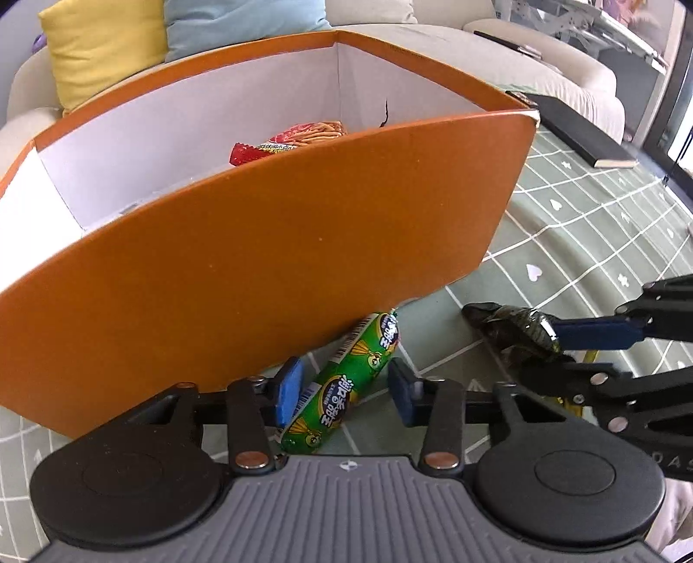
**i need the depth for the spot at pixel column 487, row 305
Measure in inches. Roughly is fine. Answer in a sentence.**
The spot at pixel column 487, row 305 appears at a camera distance of 7 inches.

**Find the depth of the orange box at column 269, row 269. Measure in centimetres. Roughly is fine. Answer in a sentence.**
In this image, the depth of the orange box at column 269, row 269 is roughly 11 centimetres.

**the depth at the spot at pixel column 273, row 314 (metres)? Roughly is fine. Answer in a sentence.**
The camera sees the spot at pixel column 273, row 314 at a depth of 0.13 metres.

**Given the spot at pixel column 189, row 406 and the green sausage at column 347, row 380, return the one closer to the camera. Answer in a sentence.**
Of the spot at pixel column 189, row 406 and the green sausage at column 347, row 380, the shallower in depth is the spot at pixel column 189, row 406.

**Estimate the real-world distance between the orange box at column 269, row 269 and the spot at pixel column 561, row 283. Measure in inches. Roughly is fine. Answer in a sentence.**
Between the orange box at column 269, row 269 and the spot at pixel column 561, row 283, the distance is 8 inches.

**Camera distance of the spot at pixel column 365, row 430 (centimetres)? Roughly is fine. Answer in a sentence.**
From where the picture was taken, the spot at pixel column 365, row 430 is about 15 centimetres away.

